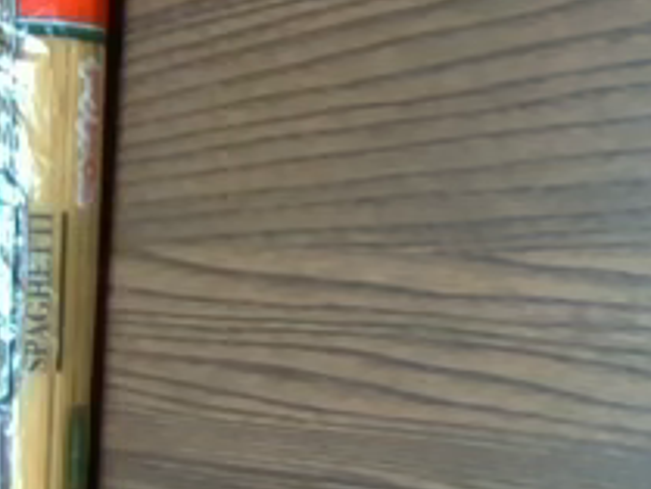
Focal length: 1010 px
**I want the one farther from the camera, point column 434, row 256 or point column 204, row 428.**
I think point column 204, row 428.

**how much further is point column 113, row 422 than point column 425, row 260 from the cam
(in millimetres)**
Something like 71 mm.

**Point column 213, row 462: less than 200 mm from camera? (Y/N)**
N

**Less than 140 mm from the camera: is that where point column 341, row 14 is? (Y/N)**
N

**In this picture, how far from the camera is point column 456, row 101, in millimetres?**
I'd say 304 mm.

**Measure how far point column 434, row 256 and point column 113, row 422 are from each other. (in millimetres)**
About 143 mm, straight-line.

